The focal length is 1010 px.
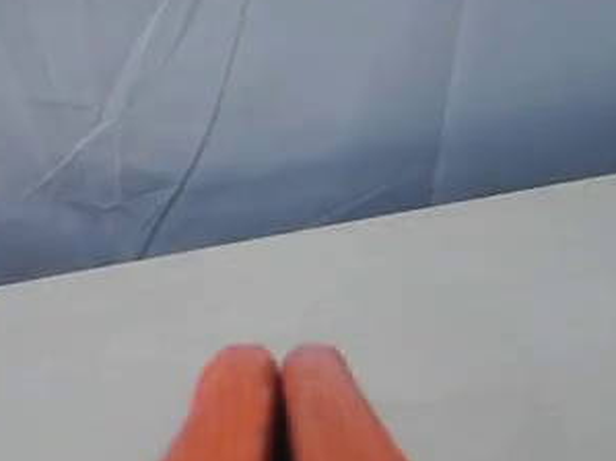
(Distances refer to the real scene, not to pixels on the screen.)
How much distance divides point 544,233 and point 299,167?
0.18m

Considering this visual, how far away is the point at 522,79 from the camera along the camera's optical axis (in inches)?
30.60

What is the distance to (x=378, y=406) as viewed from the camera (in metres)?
0.59

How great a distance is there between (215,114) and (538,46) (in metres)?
0.25

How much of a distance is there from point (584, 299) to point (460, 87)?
0.605 feet

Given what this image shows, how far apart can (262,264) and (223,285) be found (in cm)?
3.4

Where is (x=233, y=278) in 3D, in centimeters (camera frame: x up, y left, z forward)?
(-3.2, 4.9, 66.7)

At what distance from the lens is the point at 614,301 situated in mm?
680

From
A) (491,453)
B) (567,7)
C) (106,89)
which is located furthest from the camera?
(567,7)

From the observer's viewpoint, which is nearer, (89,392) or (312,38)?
(89,392)

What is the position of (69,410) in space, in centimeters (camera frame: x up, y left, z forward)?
(-10.0, 13.3, 57.0)

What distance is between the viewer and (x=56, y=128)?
2.177ft

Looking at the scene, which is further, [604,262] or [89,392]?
[604,262]

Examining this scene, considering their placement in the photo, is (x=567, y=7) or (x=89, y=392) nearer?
(x=89, y=392)

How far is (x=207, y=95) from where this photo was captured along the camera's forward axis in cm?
68.6

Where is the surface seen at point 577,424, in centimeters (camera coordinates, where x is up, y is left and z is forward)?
(-10.9, -15.1, 59.1)

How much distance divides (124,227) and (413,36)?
9.83 inches

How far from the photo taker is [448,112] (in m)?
0.77

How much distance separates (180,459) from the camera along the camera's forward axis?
9.1cm

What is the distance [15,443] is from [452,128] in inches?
15.97

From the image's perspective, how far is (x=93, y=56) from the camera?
0.64 meters

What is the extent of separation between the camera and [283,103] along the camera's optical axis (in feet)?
2.34

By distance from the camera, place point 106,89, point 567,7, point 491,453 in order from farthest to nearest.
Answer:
point 567,7, point 106,89, point 491,453
